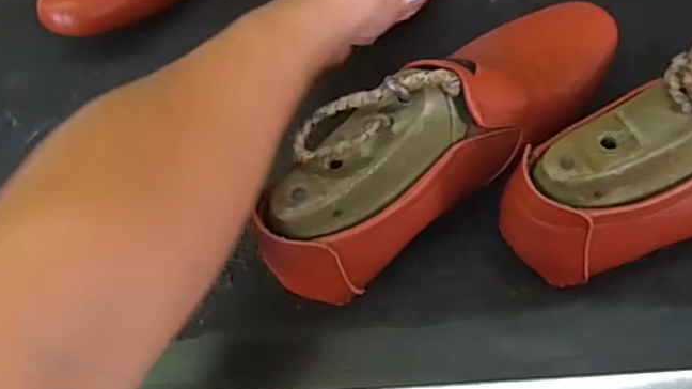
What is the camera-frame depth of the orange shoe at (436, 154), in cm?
36.3
